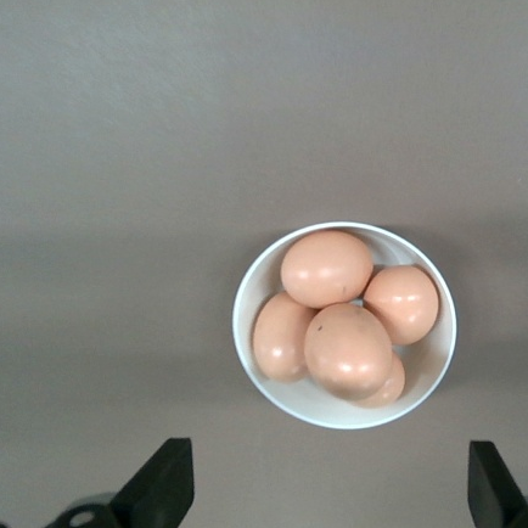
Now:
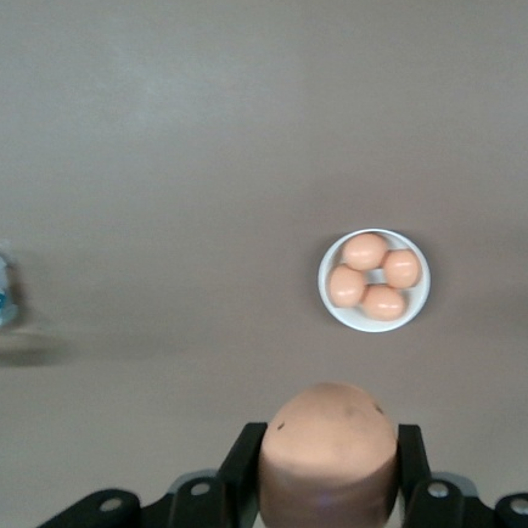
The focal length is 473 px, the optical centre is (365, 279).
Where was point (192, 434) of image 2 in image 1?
out of view
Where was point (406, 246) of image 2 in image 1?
[411, 258]
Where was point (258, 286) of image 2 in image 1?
[133, 327]
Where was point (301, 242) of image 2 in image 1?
[208, 246]
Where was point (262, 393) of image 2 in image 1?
hidden
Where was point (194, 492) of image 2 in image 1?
on the gripper
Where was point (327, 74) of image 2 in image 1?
out of view
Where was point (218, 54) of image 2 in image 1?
out of view
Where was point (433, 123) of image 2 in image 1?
[474, 2]
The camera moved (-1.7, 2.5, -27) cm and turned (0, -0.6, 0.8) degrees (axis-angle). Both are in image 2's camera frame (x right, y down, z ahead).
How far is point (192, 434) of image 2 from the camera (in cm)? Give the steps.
Same point in image 1: out of view, so can't triangulate
Depth by eye ≈ 64.1 cm
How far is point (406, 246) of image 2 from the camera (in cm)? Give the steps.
Same point in image 1: (411, 258)
Lens distortion: small
Corrected for the turn = (411, 258) rotated by (0, 0.6, -0.8) degrees = (416, 257)
Parallax in y = 257 − 246 = 11 px
Pixels from centre = 257 − 279 = -22 px
Depth = (focal length × move down − pixels from centre × move ahead) / parallax = (473 × 2.5 − (-22) × (-27)) / 11 = (1182.5 − 594) / 11 = 588.5 / 11 = 53.5 cm
